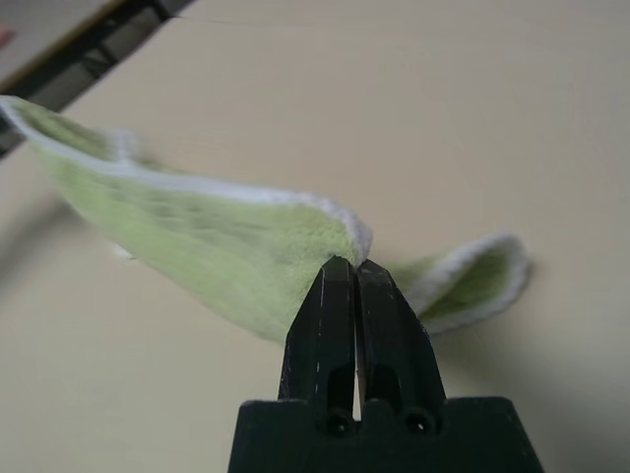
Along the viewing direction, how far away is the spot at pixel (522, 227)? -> 251 millimetres.
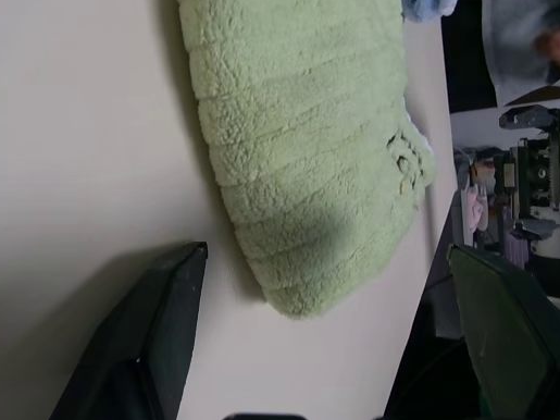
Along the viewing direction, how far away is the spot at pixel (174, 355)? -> 93 millimetres.
